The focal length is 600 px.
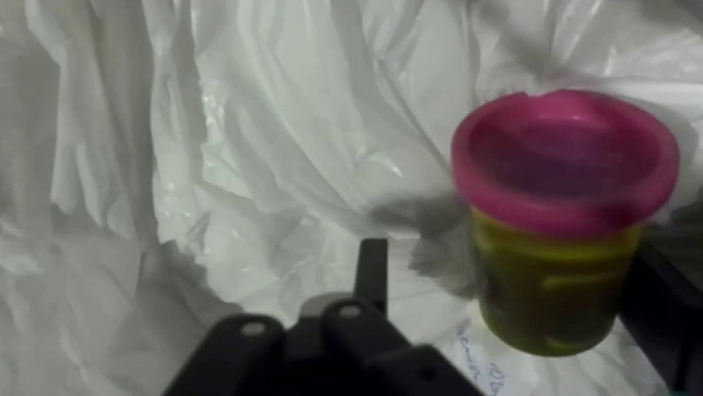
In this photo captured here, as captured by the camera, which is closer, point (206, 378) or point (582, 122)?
point (206, 378)

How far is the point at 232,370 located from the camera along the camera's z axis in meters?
0.10

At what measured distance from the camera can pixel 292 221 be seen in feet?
0.65

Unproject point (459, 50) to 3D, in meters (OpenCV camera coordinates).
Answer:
(0.028, -0.039, 0.156)

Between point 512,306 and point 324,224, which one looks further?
point 324,224

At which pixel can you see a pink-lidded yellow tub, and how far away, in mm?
(556, 284), 133 mm

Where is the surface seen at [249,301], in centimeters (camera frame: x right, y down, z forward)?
(-3.6, 3.7, 21.8)

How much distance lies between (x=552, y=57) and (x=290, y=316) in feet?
0.42

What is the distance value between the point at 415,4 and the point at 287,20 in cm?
3.7

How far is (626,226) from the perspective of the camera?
12.0 centimetres

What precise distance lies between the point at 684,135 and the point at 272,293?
0.14 metres

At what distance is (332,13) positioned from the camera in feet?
0.53

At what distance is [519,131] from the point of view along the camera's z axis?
14.7 cm

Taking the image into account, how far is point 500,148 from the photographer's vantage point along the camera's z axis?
14.4cm

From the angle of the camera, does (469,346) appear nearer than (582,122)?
No

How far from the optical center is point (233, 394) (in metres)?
0.10

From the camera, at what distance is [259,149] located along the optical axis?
189 mm

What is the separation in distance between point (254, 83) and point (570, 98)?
0.09 meters
